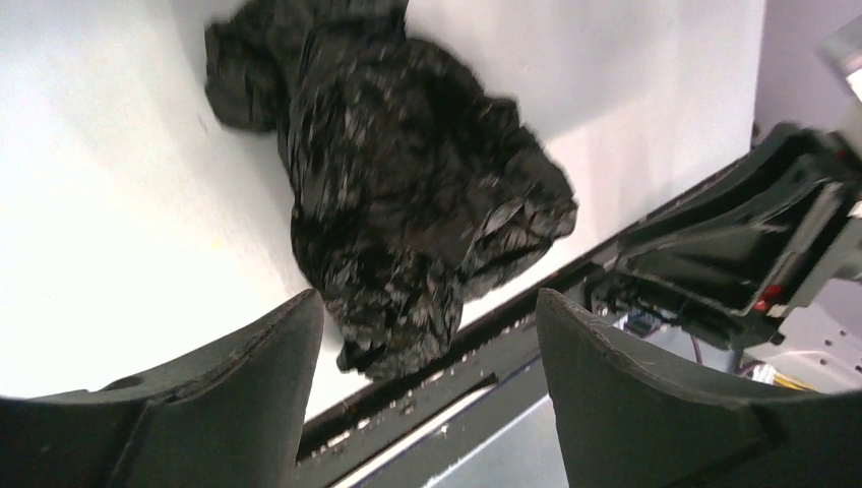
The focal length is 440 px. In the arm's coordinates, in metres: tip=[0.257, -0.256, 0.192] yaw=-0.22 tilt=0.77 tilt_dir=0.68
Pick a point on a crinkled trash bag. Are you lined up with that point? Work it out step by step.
Crinkled trash bag: pixel (435, 205)
Going straight down, the gripper lands at: (329, 228)
Error right in the picture: about 0.054 m
Error up in the picture: about 0.010 m
Picture right, in the arm's axes = (cos(yaw), sin(yaw)) = (cos(-0.22), sin(-0.22)) = (0.976, -0.218)
Picture up, in the arm's axes = (-sin(yaw), cos(yaw)) = (0.218, 0.976)
Move = error right * picture right + error up * picture up = 0.054 * (0.976, -0.218) + 0.010 * (0.218, 0.976) = (0.055, -0.002) m
Goal = tip + move = (0.257, -0.256) + (0.055, -0.002) = (0.312, -0.258) m
Length of the move = sqrt(0.055^2 + (-0.002)^2) = 0.055 m
Lined up (within 0.02 m)? 0.055 >= 0.02, so no
